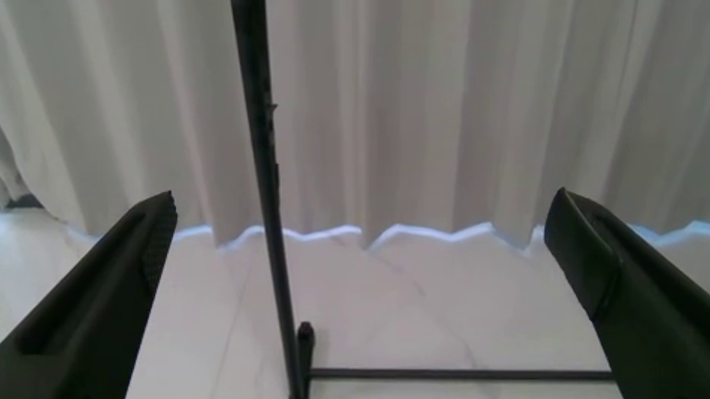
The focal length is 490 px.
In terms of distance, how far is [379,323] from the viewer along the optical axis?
1.114m

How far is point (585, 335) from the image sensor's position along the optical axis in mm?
1081

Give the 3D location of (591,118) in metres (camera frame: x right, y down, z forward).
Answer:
(0.570, -0.195, 1.211)

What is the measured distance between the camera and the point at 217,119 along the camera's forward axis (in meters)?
1.228

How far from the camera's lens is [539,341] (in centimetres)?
107.0

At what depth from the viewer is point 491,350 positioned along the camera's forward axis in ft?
3.442

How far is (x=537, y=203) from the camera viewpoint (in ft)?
4.231

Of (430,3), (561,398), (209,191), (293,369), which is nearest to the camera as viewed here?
(293,369)

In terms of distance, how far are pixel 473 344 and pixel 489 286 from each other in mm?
207

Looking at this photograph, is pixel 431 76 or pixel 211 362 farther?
pixel 431 76

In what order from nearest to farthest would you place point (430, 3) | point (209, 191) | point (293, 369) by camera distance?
point (293, 369), point (430, 3), point (209, 191)

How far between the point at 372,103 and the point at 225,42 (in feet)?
1.228

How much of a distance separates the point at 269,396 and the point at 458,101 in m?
0.802

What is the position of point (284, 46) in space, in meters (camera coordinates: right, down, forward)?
(-0.166, -0.358, 1.144)

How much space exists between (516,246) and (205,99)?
36.17 inches

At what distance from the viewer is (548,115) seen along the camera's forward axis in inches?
46.52

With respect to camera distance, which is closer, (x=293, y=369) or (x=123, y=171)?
(x=293, y=369)

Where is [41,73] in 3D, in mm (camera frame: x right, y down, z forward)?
(-779, -314, 1160)

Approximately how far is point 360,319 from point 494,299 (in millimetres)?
331

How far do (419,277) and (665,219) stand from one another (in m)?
0.696

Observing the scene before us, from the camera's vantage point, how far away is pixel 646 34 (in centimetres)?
108.8

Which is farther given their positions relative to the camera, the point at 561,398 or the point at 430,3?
the point at 430,3

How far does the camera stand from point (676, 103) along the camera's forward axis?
121.2 centimetres
